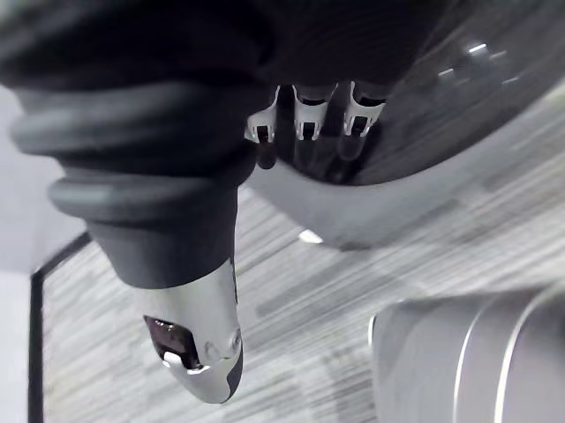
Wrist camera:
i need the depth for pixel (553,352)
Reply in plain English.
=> Seen from the camera, pixel (553,352) lies at a depth of 141 mm.
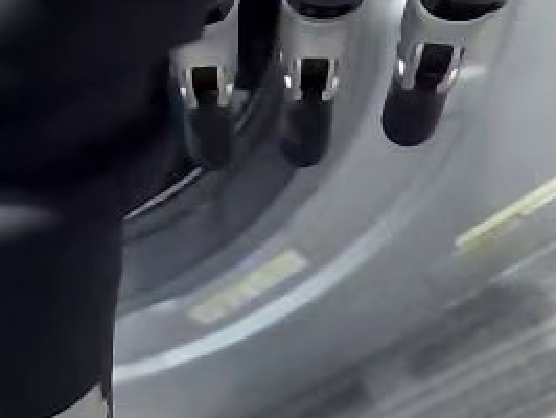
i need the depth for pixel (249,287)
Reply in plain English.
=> Seen from the camera, pixel (249,287) lies at a depth of 448 mm.
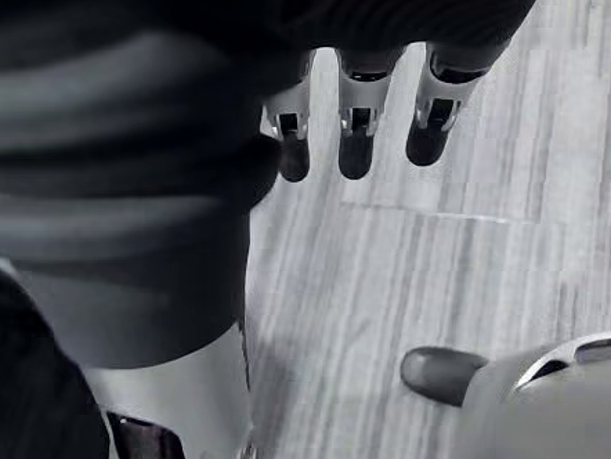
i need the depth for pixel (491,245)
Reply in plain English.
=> Seen from the camera, pixel (491,245) lies at a depth of 570 mm.
